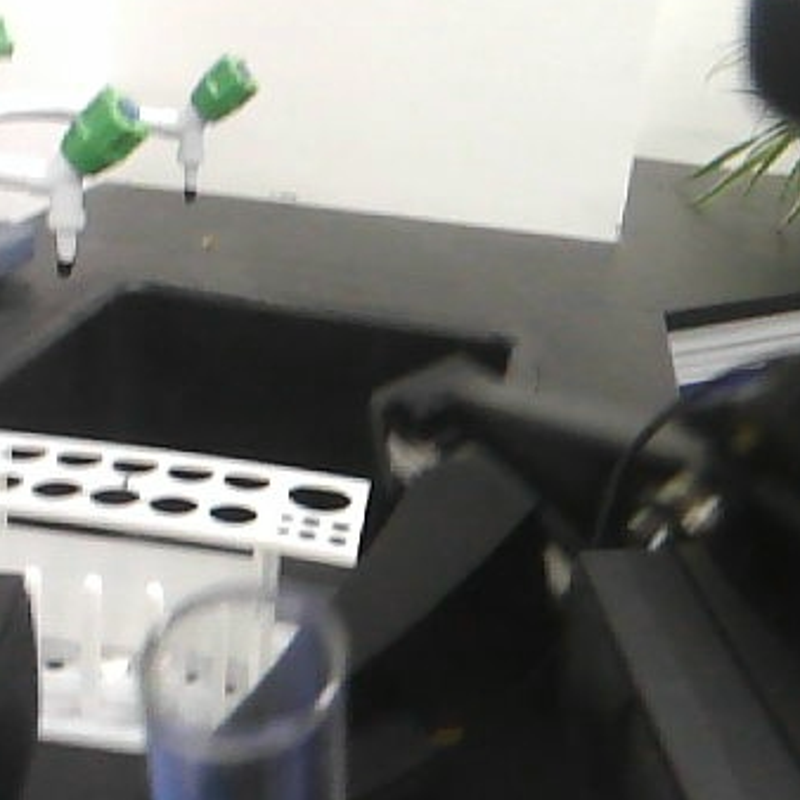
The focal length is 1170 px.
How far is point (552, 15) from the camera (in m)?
1.41
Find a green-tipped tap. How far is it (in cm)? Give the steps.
Pixel: (86, 136)
Edges: (71, 167), (133, 105)
Apparent span = √((133 − 71)² + (167 − 105)²) = 88 px
Physical span ≈ 5.6 cm
Distance = focal length × physical span / apparent span = 1170 × 5.6 / 88 = 74.5 cm
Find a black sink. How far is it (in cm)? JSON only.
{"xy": [218, 372], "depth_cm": 116.8}
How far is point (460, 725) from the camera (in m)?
0.21
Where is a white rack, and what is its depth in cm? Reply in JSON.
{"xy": [121, 493], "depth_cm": 54.8}
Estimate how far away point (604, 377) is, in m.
1.03
